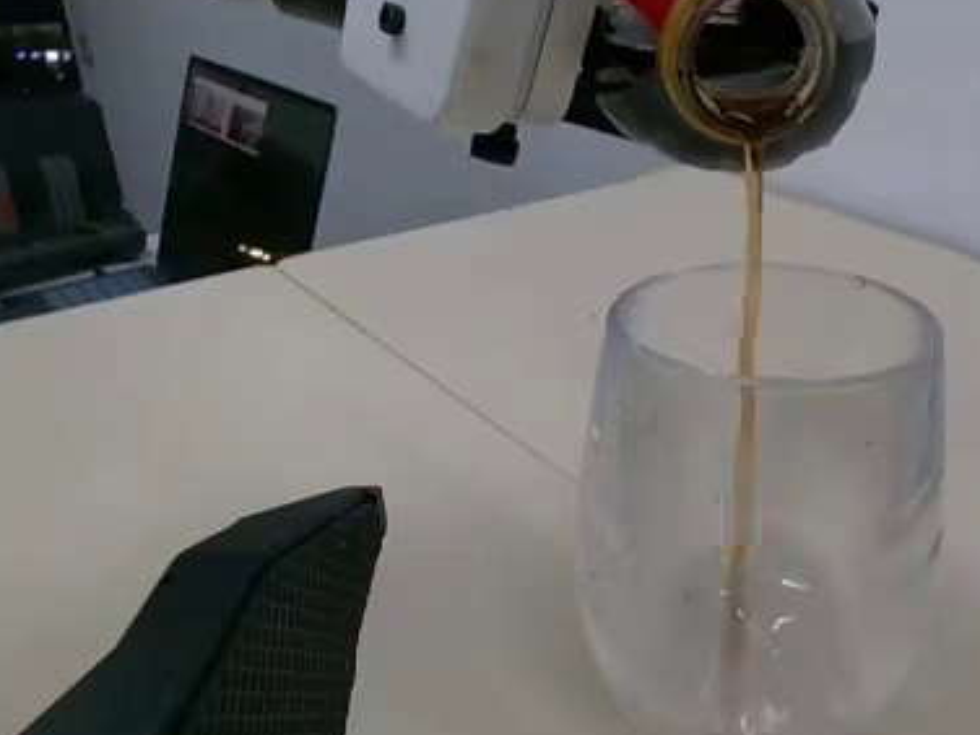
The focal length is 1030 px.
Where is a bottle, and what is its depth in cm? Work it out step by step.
Location: (674, 68)
Endpoints: (610, 4), (866, 73)
Apparent size = sqrt((866 - 610)^2 + (73 - 4)^2) = 265 px
Actual size ≈ 4.7 cm
Depth = focal length * actual size / apparent size = 1030 * 4.7 / 265 = 18.3 cm
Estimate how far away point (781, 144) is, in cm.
18.6
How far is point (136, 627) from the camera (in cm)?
7.0
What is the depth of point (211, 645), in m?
0.07
